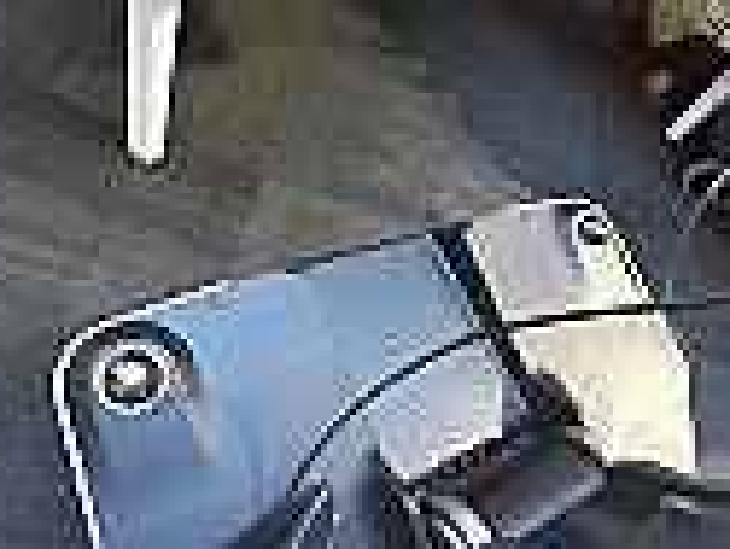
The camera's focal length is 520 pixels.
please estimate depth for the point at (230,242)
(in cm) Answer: ~77.3cm.
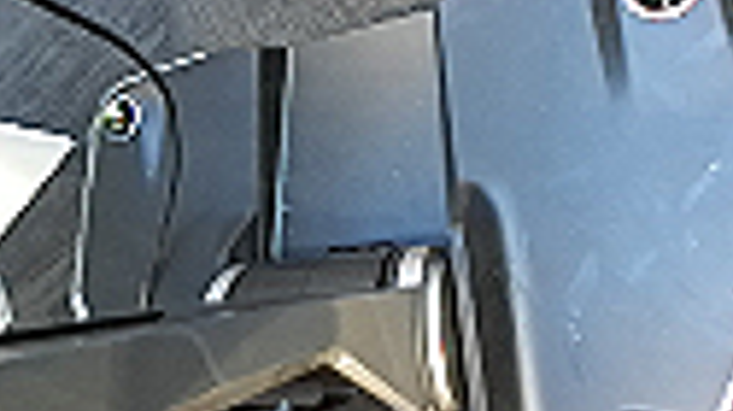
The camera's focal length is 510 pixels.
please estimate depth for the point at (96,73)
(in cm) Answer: ~99.3cm.
